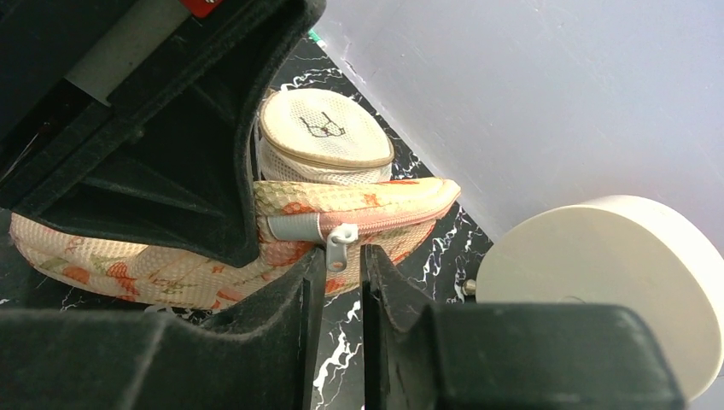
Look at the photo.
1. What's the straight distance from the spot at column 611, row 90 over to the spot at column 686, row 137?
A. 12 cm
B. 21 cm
A
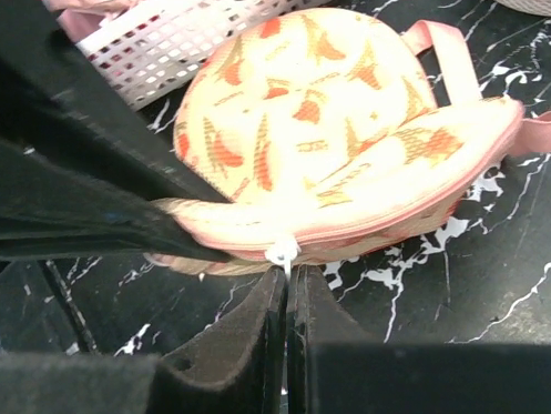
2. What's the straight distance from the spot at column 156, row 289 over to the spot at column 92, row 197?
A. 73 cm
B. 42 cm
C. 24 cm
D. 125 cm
C
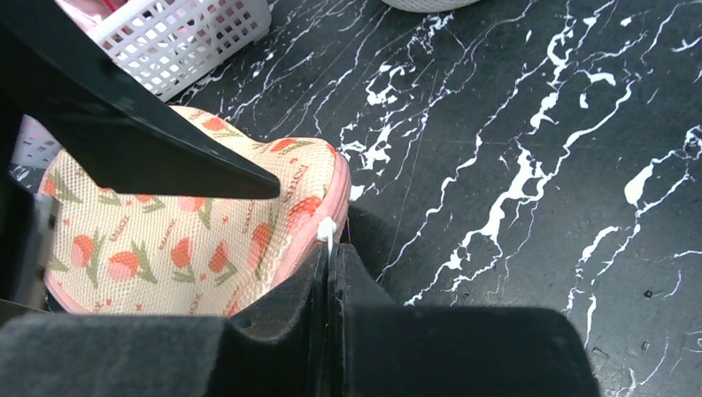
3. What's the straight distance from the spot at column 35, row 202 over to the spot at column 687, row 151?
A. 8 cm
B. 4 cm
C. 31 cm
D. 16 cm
C
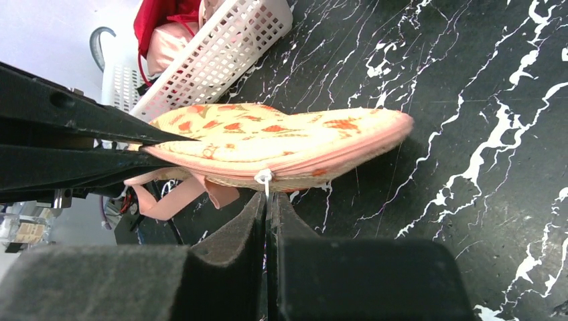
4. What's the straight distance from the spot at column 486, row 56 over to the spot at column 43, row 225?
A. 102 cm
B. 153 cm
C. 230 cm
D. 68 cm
A
